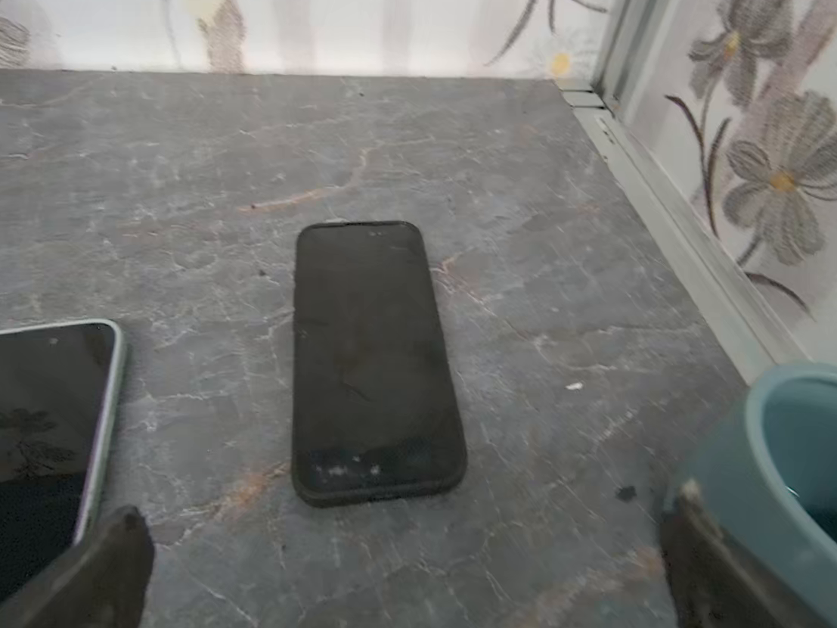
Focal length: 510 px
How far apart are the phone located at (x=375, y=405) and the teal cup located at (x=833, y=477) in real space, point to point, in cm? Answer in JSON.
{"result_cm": 17.5}
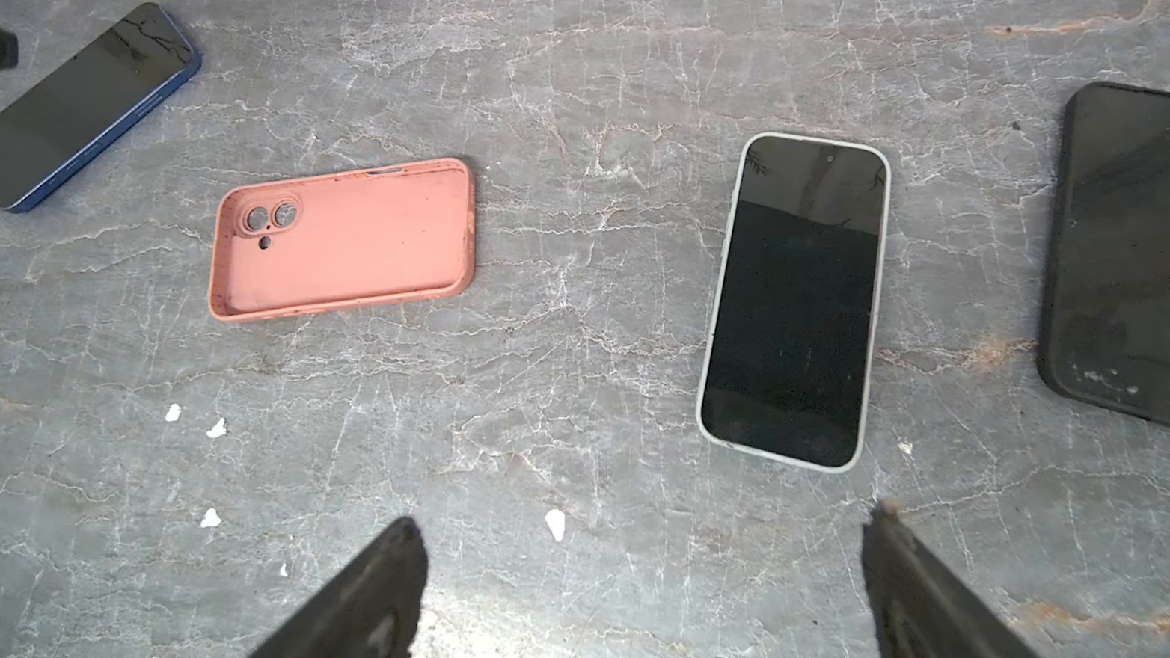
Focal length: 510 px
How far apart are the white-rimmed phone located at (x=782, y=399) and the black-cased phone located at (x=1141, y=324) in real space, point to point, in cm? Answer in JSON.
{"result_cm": 16.0}
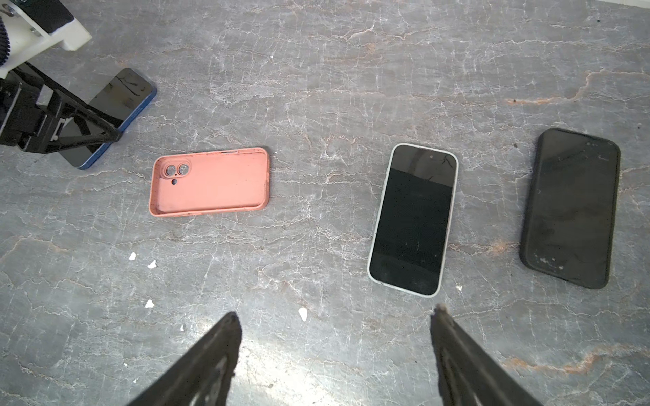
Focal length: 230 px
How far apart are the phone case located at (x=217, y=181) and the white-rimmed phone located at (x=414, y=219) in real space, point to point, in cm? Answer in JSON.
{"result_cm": 24.1}
